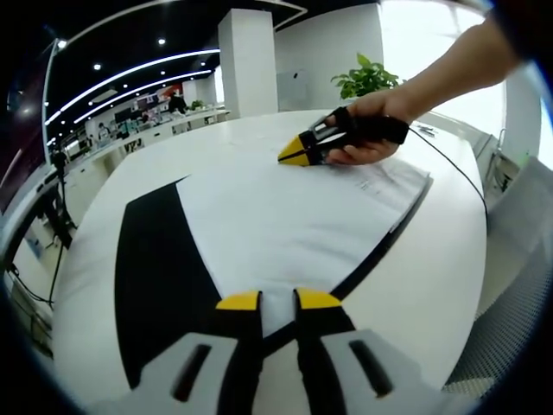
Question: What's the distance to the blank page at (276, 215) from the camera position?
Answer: Approximately 193 millimeters.

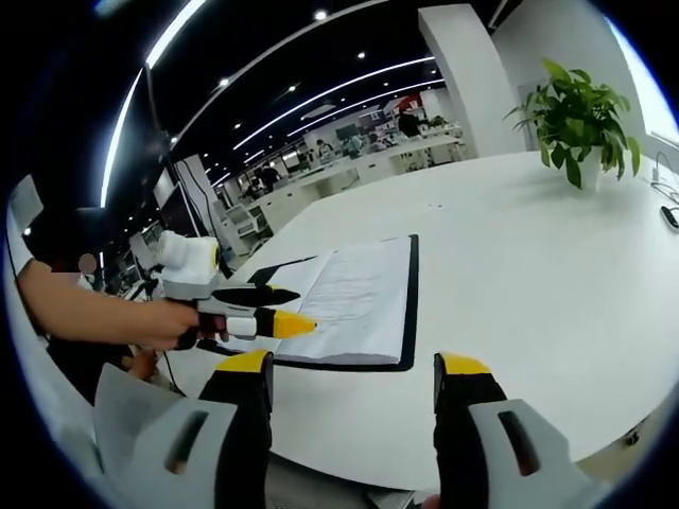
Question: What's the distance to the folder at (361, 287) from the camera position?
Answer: Approximately 372 millimeters.

